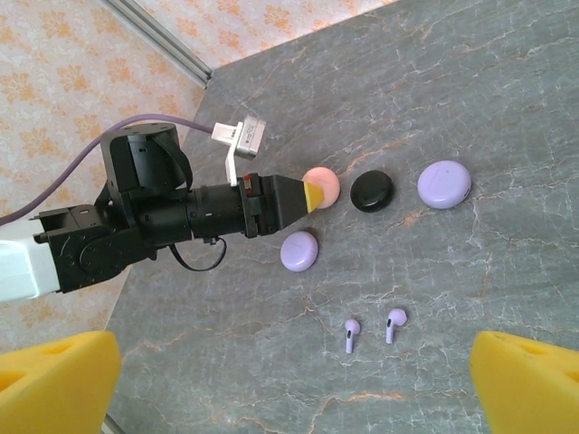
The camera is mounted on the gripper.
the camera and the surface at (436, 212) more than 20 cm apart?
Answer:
Yes
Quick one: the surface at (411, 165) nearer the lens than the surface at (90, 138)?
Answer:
Yes
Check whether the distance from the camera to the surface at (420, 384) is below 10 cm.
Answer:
No
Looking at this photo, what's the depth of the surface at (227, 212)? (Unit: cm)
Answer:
Roughly 35.6 cm
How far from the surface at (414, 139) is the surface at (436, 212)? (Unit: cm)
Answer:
Roughly 9.7 cm
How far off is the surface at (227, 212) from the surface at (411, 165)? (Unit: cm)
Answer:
Roughly 20.7 cm
